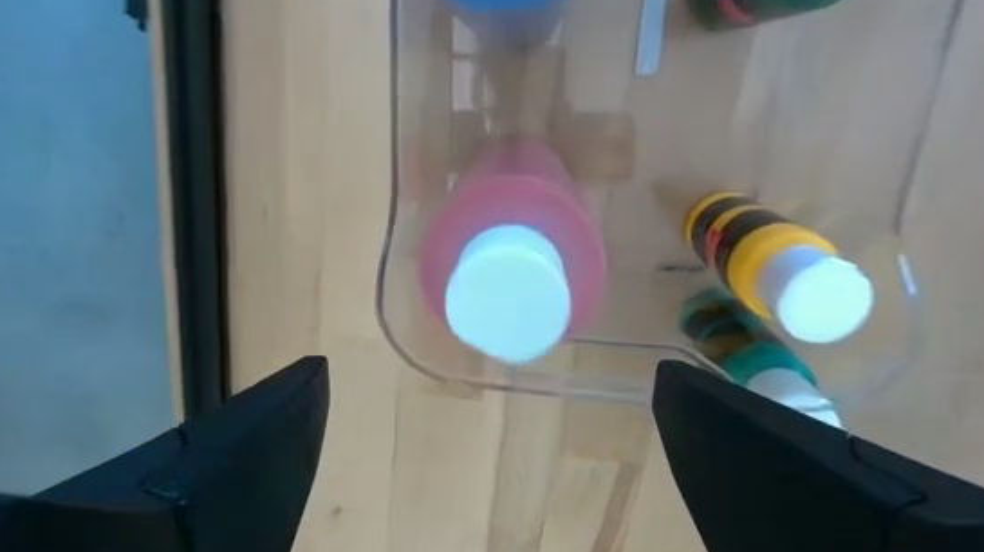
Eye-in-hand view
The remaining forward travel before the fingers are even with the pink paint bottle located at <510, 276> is 0.020 meters.
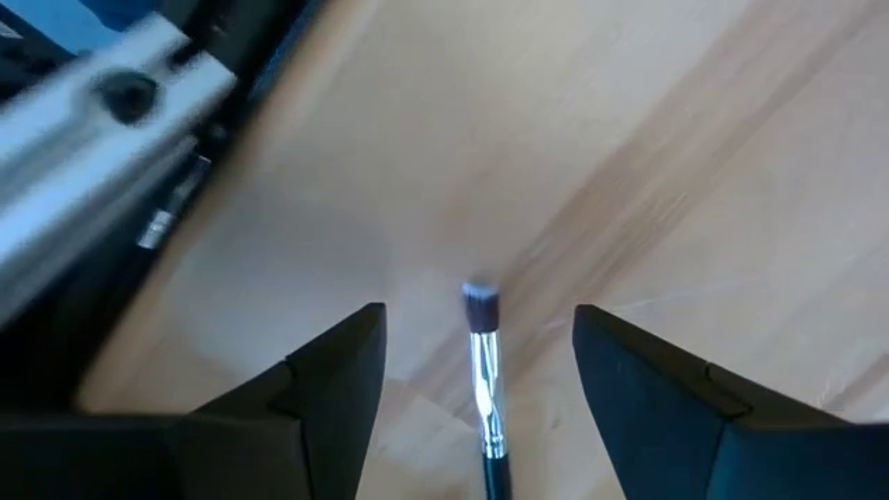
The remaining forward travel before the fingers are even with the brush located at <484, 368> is 0.009 meters.
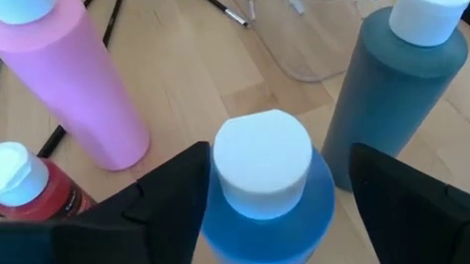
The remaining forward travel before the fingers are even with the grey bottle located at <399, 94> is 0.047 meters.
